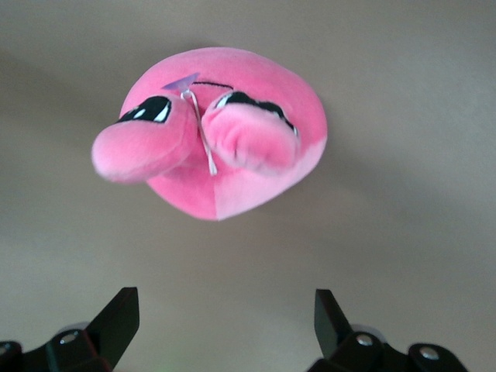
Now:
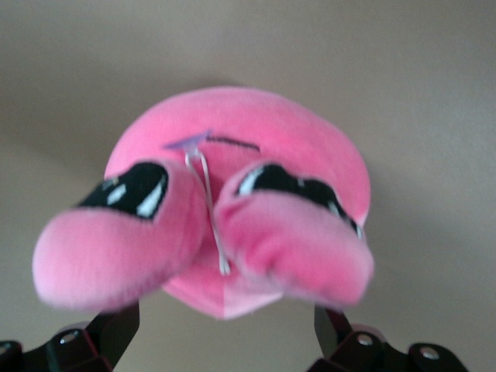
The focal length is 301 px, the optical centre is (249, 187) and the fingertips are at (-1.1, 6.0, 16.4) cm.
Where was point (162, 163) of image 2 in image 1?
[165, 95]
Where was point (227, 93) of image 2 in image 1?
[209, 51]
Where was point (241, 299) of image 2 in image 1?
[228, 197]
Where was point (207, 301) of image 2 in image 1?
[203, 199]
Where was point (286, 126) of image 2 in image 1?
[253, 72]
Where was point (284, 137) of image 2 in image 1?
[251, 80]
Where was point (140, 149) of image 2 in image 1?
[147, 94]
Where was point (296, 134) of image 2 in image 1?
[261, 77]
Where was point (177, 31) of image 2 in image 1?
[165, 2]
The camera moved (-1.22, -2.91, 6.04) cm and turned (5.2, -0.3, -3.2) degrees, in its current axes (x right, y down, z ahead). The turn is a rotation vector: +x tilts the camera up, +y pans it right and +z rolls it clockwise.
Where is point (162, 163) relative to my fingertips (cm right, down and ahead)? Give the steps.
Match in image 1: (165, 95)
Lens distortion: small
Without the rotation = (165, 95) rotated by (-5.2, 0.3, 3.2) degrees = (173, 120)
Disparity in y = 120 - 163 = -43 px
Pixels from centre = 120 - 187 = -67 px
Depth = (focal length * move down - pixels from centre * move ahead) / disparity = (301 * (-2.91) - (-67) * 6.04) / (-43) = (-875.91 - (-404.68)) / (-43) = -471.23 / (-43) = 11.0 cm
Right of the camera = (x - centre x) * depth / focal length = (162 - 249) * 11.0 / 301 = -3.2 cm
Down from the camera = (y - centre y) * depth / focal length = (163 - 187) * 11.0 / 301 = -0.9 cm
Offset = (right, down, depth) - fingertips = (-3.2, -0.9, 11.0) - (-1.1, 6.0, 16.4) = (-2.1, -6.9, -5.4) cm
Is that point where the fingertips would close? no
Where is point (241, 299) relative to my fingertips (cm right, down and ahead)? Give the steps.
Match in image 1: (228, 197)
Lens distortion: small
Without the rotation = (228, 197) rotated by (-5.2, 0.3, 3.2) degrees = (228, 223)
Disparity in y = 223 - 299 = -76 px
Pixels from centre = 223 - 187 = 36 px
Depth = (focal length * move down - pixels from centre * move ahead) / disparity = (301 * (-2.91) - 36 * 6.04) / (-76) = (-875.91 - 217.44) / (-76) = -1093.35 / (-76) = 14.4 cm
Right of the camera = (x - centre x) * depth / focal length = (241 - 249) * 14.4 / 301 = -0.4 cm
Down from the camera = (y - centre y) * depth / focal length = (299 - 187) * 14.4 / 301 = 5.4 cm
Offset = (right, down, depth) - fingertips = (-0.4, 5.4, 14.4) - (-1.1, 6.0, 16.4) = (0.7, -0.6, -2.0) cm
Is that point where the fingertips would close? yes
